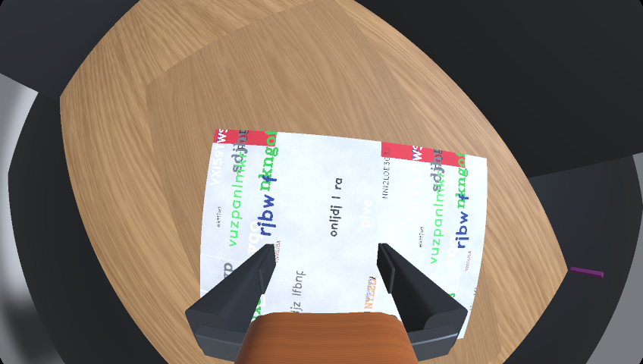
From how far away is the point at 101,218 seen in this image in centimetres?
20.7

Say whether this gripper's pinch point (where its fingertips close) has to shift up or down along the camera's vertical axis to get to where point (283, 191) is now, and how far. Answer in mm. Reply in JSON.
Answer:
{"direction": "up", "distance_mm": 34}

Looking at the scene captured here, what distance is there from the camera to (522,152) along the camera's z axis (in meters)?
0.457

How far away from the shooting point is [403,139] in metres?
0.212

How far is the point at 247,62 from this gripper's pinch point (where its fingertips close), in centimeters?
22.0

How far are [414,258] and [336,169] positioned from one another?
0.374 ft

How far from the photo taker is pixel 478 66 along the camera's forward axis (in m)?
0.416

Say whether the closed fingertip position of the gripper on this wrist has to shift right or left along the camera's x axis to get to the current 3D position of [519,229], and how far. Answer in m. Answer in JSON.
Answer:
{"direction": "right", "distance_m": 0.238}

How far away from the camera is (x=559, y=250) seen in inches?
7.58

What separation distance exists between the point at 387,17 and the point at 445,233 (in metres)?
0.634

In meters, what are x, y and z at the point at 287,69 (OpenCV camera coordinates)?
(-0.036, -0.121, 0.222)

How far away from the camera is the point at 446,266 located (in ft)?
0.645

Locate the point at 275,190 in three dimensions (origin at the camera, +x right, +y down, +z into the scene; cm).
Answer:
(-4.2, 0.8, 20.8)

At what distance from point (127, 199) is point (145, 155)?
0.061m

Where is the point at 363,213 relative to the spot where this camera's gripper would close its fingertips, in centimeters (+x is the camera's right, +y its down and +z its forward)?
(3.6, -1.4, 7.6)

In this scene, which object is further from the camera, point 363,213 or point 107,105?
point 107,105

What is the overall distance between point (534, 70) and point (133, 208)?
722 mm

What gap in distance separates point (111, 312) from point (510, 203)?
232.2 cm

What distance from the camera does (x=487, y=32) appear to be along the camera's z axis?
12.72 inches

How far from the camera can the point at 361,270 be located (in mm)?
198

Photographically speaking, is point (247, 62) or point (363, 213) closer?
point (363, 213)

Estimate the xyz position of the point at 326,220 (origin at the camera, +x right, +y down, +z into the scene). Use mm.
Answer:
(4, 35, 204)

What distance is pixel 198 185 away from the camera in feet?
0.687

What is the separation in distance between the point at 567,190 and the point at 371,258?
222.9 centimetres
